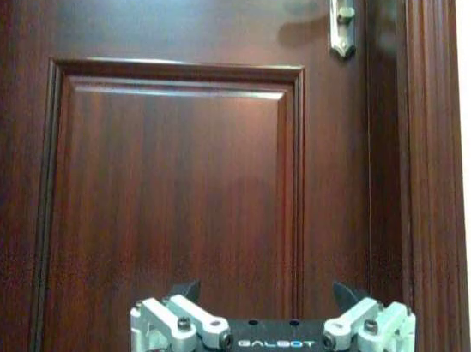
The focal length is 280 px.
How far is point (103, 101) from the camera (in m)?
0.477
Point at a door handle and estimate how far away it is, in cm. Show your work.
Position in the image: (344, 40)
Edges: (329, 23), (353, 23)
Size in pixels = 353 - 329 = 24 px
Actual size ≈ 4.2 cm
Depth = focal length × actual size / size in pixels = 280 × 4.2 / 24 = 49.0 cm
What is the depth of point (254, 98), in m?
0.490
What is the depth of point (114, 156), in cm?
46.9
